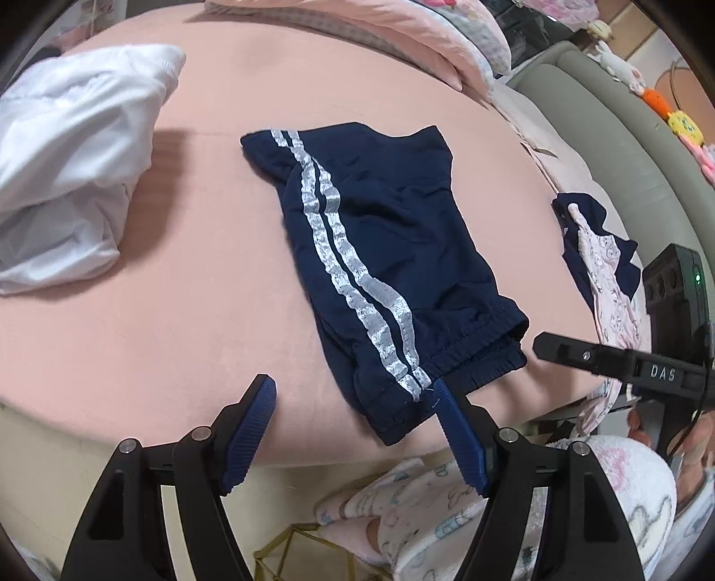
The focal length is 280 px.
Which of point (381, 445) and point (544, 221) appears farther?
point (544, 221)

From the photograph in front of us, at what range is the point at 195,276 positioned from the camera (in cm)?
14.0

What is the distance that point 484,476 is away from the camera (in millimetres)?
59

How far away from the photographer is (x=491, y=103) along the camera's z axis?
60.9 cm

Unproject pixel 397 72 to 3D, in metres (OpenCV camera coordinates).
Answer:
(0.091, -0.491, 0.424)

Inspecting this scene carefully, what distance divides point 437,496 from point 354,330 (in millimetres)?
204

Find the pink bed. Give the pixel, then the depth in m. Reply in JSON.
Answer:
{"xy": [156, 322], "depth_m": 0.122}

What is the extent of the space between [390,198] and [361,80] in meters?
0.31

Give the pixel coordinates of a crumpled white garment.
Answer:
(67, 170)

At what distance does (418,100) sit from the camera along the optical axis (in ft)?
1.24

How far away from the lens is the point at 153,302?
0.12 metres

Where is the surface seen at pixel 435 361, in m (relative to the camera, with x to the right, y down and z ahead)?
(0.044, 0.031, 0.142)

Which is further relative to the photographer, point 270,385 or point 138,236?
point 138,236

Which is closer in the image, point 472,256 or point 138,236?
point 138,236

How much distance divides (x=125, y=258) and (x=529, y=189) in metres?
0.58

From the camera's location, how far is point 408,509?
230mm

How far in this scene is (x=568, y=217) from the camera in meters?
0.38

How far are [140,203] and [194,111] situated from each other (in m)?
0.13

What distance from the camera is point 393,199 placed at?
7.89 inches
